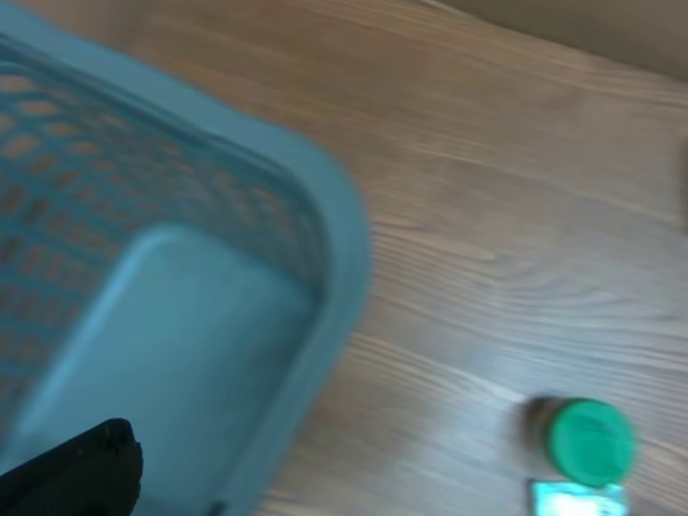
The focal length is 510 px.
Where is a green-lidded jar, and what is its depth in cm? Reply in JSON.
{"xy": [590, 443], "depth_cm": 39.0}
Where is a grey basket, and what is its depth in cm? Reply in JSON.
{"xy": [132, 232], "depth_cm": 48.9}
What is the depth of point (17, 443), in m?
0.454
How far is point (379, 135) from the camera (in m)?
0.550
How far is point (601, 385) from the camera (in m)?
0.482
